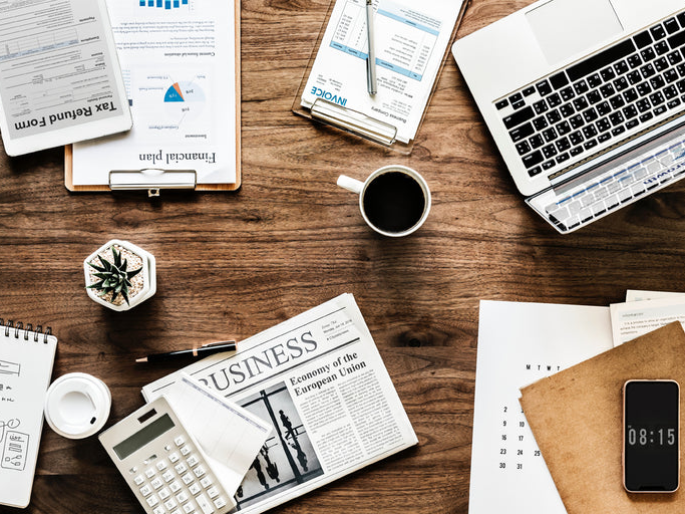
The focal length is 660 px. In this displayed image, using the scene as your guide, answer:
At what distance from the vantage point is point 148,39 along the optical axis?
0.96 metres

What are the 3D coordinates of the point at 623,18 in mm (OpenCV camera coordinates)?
(391, -333, 938)

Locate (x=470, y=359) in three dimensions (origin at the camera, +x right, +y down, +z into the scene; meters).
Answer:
(0.19, 0.15, 0.99)

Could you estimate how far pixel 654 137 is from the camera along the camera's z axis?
95 cm

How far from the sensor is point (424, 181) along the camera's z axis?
3.12 feet

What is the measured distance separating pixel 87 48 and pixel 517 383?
2.65 ft

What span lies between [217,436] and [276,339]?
17 cm

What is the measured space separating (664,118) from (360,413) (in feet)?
1.97

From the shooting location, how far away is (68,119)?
96 centimetres

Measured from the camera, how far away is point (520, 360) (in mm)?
991

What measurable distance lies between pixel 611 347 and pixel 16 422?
0.89 m

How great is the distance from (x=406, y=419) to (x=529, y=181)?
39 centimetres

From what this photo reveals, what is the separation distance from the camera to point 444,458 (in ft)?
3.26

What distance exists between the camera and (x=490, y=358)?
0.99 meters

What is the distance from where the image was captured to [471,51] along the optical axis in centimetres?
96

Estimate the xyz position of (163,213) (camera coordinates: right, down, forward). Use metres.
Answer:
(-0.27, -0.07, 0.98)

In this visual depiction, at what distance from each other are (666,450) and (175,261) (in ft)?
2.55

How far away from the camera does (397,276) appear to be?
3.23 ft
